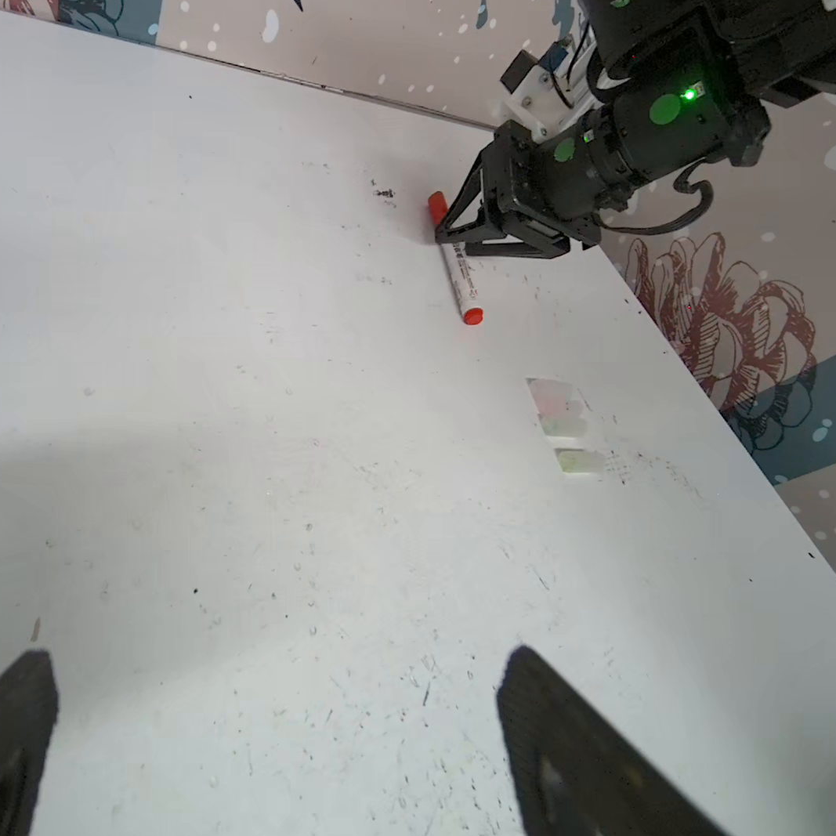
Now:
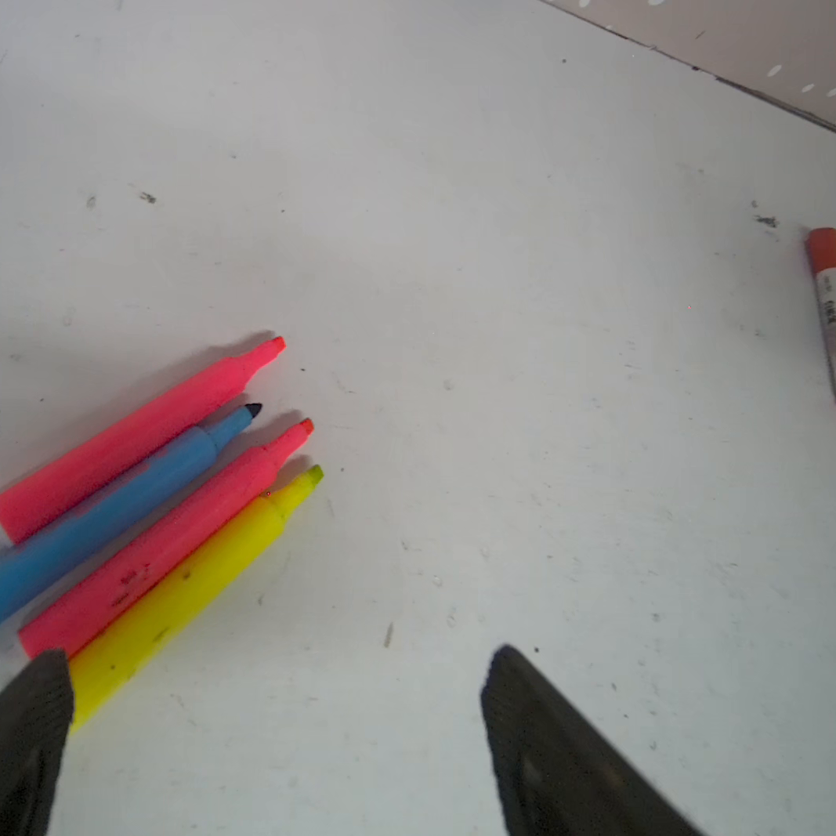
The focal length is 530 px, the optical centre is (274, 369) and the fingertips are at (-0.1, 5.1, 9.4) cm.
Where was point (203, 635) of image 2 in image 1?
out of view
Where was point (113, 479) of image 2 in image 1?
out of view
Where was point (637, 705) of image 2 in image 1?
[297, 603]
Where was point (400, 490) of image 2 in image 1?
[41, 496]
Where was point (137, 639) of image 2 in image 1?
out of view
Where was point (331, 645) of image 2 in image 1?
out of view
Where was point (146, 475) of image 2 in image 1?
out of view
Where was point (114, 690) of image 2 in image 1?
out of view
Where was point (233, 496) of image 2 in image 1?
out of view
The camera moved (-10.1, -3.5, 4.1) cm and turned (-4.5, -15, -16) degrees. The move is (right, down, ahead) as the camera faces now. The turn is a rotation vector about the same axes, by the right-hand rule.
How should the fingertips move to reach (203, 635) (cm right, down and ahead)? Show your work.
Same point in image 1: out of view, so can't triangulate
Depth by eye ≈ 17.8 cm
Right of the camera ≈ -2.4 cm
Down from the camera ≈ 8.4 cm
Offset = (right, down, depth) − fingertips = (-2.4, 8.4, 17.8) − (-0.1, 5.1, 9.4) = (-2.3, 3.3, 8.4) cm
Between the fingers? no
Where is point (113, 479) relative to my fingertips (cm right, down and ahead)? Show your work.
Same point in image 1: out of view, so can't triangulate
Depth by eye ≈ 17.8 cm
Right of the camera ≈ -5.4 cm
Down from the camera ≈ 3.5 cm
Offset = (right, down, depth) − fingertips = (-5.4, 3.5, 17.8) − (-0.1, 5.1, 9.4) = (-5.3, -1.6, 8.4) cm
Between the fingers? no
